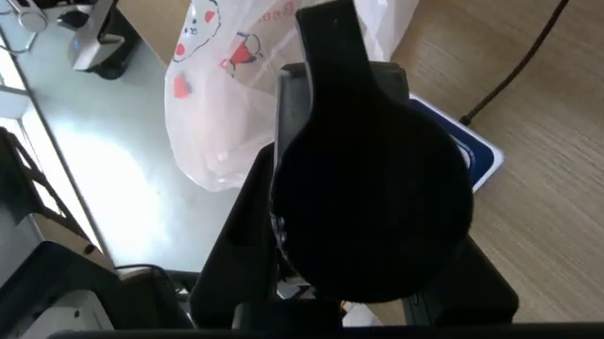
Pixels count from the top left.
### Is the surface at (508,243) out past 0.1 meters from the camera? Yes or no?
Yes

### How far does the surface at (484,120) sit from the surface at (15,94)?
3.0 meters

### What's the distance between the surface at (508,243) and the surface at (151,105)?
1.8 meters

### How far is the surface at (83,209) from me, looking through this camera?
1.9 meters

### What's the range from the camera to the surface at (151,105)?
1.7 meters

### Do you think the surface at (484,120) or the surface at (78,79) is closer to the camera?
The surface at (484,120)

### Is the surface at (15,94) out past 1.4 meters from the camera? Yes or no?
Yes

